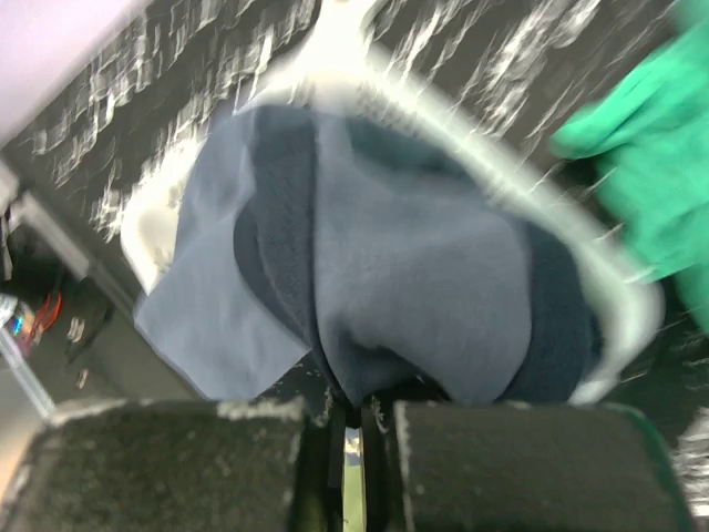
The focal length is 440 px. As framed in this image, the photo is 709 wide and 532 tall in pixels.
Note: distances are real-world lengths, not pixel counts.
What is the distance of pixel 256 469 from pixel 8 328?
609mm

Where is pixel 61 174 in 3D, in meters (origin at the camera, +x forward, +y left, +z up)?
(0.550, 0.381, 0.123)

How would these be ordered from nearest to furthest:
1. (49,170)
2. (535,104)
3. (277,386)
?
1. (277,386)
2. (535,104)
3. (49,170)

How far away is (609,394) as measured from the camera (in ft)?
1.132

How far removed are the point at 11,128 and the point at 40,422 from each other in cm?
41.8

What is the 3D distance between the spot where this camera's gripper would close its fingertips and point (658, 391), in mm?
314

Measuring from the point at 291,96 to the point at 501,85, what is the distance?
0.218m

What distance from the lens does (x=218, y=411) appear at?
0.034 metres

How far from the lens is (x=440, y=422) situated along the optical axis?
0.033m

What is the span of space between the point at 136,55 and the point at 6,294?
348mm

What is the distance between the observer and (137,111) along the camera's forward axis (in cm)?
55.1

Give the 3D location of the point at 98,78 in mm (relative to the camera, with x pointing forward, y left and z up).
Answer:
(586, 357, 263)

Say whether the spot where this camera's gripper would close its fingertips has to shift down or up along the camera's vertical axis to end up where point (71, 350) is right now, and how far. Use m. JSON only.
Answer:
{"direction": "down", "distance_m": 0.067}

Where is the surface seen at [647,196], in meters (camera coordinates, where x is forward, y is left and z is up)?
(0.349, -0.235, 0.060)

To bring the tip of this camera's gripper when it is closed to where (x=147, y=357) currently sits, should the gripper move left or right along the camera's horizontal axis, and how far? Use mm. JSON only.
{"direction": "left", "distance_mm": 214}

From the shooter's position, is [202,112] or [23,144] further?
[23,144]

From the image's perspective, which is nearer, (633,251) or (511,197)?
(511,197)

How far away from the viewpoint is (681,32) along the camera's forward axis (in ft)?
1.382

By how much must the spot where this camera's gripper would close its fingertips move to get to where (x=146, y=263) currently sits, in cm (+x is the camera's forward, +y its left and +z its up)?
(20.5, 17.2, 2.6)

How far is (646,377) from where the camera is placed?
34.3cm

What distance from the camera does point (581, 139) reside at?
1.236 feet

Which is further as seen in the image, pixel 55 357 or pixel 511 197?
pixel 55 357

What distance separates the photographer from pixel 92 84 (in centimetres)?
58.5

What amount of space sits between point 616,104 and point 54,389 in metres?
0.608

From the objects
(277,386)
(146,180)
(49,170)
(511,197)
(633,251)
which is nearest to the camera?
(277,386)

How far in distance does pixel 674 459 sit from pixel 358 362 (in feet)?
1.149

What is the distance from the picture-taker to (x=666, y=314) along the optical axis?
1.157 feet
